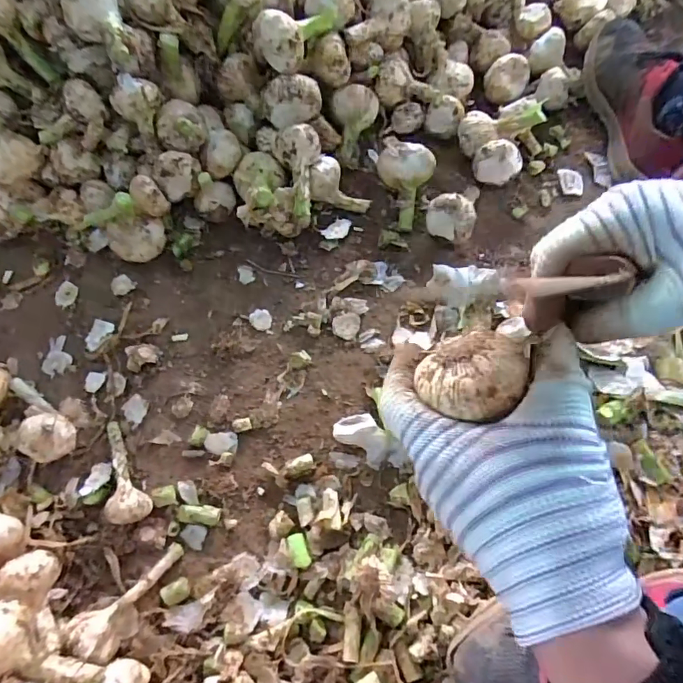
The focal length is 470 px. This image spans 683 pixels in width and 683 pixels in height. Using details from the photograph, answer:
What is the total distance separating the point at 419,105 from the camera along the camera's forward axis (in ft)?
1.96

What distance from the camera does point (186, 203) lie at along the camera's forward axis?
581 millimetres

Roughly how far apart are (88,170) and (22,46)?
0.13 metres

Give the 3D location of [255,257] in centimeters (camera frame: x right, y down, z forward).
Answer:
(-10.5, -10.2, 57.4)

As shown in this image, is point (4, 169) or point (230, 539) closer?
point (230, 539)

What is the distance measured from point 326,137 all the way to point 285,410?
0.33 m

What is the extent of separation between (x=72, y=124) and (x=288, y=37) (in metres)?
0.26

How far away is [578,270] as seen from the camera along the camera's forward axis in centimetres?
23.0

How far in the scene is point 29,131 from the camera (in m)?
0.53

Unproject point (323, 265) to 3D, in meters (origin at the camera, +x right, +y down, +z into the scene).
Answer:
(-0.021, -0.091, 0.567)

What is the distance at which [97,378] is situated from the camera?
51.8 cm

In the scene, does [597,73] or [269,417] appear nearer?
[269,417]

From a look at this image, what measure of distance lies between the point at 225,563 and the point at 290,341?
235mm

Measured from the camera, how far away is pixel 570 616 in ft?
0.56

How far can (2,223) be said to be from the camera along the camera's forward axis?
0.55 metres

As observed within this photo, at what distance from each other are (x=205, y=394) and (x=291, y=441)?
110mm

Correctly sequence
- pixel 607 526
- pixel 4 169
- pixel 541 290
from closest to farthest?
pixel 607 526
pixel 541 290
pixel 4 169

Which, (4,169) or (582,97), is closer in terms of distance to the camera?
(4,169)

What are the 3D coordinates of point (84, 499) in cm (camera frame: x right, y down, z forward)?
(-25.4, 15.6, 46.5)

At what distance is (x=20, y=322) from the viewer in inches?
21.64

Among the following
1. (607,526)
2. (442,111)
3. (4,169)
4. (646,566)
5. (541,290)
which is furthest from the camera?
(442,111)

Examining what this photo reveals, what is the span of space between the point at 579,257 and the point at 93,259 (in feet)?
1.77

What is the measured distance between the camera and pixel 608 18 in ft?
2.14
